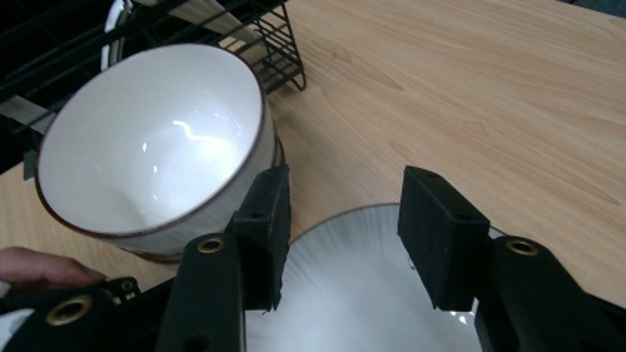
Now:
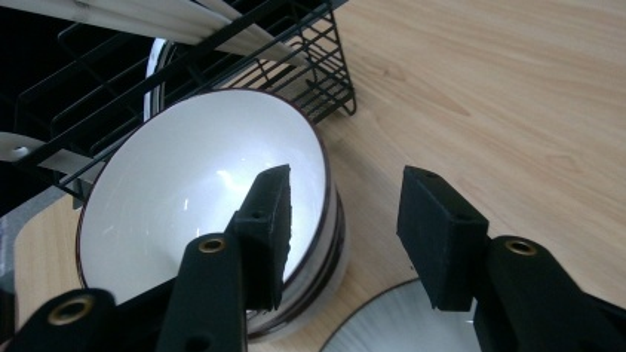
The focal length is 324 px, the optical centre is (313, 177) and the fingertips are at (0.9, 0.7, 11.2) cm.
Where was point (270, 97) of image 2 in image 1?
[224, 53]
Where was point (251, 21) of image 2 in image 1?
out of view
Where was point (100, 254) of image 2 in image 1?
[62, 190]
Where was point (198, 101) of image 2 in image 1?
[155, 55]
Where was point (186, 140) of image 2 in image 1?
[144, 91]
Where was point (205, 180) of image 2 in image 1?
[162, 131]
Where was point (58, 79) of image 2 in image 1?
[9, 37]
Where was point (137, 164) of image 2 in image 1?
[93, 110]
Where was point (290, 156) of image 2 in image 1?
[240, 112]
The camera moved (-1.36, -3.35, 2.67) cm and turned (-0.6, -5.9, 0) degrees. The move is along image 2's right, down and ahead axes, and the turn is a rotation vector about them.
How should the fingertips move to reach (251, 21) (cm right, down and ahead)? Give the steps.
Same point in image 1: out of view, so can't triangulate
Depth by eye ~ 18.6 cm
Right of the camera = (x - centre x) * depth / focal length = (251 - 313) * 18.6 / 324 = -3.6 cm
Down from the camera = (y - centre y) * depth / focal length = (21 - 177) * 18.6 / 324 = -9.0 cm
Offset = (right, down, depth) - fingertips = (-3.6, -9.0, 18.6) - (0.9, 0.7, 11.2) = (-4.5, -9.7, 7.4) cm
Would the fingertips close on that exact spot? no
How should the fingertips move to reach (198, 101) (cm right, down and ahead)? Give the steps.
Same point in image 1: (155, 55)
Lens distortion: small
Corrected for the turn = (155, 55) rotated by (0.6, 5.9, 0) degrees = (194, 56)
Disparity in y = 56 - 101 = -45 px
Pixels from centre = 56 - 177 = -121 px
Depth = (focal length * move down - pixels from centre * move ahead) / disparity = (324 * (-3.35) - (-121) * 2.67) / (-45) = (-1085.4 - (-323.07)) / (-45) = -762.33 / (-45) = 16.9 cm
Right of the camera = (x - centre x) * depth / focal length = (198 - 313) * 16.9 / 324 = -6.0 cm
Down from the camera = (y - centre y) * depth / focal length = (101 - 177) * 16.9 / 324 = -4.0 cm
Offset = (right, down, depth) - fingertips = (-6.0, -4.0, 16.9) - (0.9, 0.7, 11.2) = (-6.9, -4.7, 5.7) cm
Would the fingertips close on that exact spot? no
